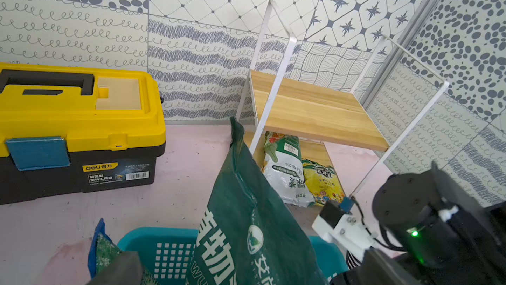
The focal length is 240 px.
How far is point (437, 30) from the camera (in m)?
0.74
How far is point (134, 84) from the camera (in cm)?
45.6
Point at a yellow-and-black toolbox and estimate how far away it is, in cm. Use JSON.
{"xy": [27, 131], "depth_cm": 33.4}
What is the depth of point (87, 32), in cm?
49.1
